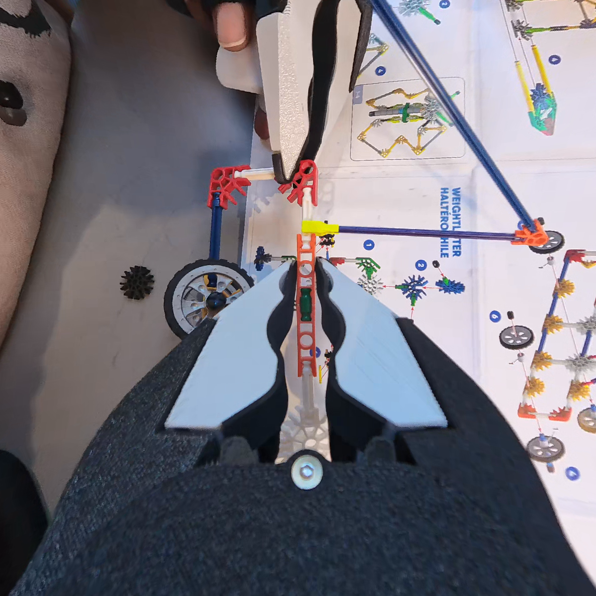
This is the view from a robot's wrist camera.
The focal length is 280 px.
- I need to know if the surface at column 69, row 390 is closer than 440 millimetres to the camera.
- yes
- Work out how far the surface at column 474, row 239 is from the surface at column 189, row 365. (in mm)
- about 166 millimetres
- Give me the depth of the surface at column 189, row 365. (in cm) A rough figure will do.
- about 8 centimetres
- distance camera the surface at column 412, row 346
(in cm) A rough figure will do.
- about 8 centimetres
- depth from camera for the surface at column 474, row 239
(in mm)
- about 161 millimetres
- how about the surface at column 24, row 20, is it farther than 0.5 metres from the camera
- no
